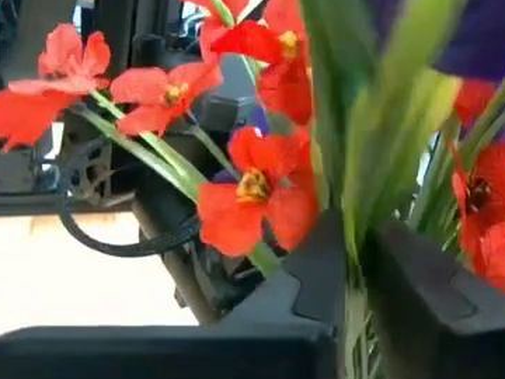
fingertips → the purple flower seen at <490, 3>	2 inches.
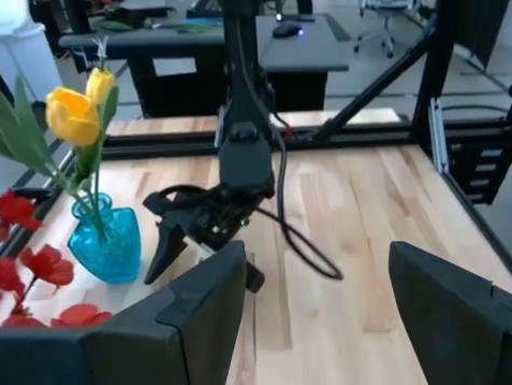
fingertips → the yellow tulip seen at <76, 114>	10 inches.
